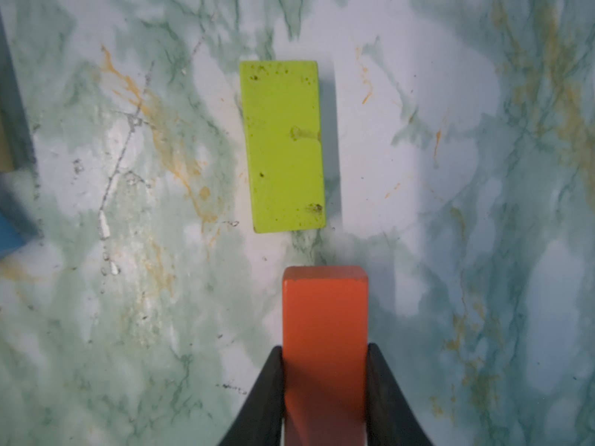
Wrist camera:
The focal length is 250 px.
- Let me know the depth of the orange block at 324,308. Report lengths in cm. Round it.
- I'd say 8 centimeters.
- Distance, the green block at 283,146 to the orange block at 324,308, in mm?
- I'd say 57 millimeters.
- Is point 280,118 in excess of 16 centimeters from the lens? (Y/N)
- N
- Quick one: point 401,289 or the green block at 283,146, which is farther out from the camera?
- The farther one is point 401,289.
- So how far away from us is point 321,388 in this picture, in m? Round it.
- About 0.08 meters from the camera.
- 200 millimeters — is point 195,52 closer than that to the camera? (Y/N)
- Y
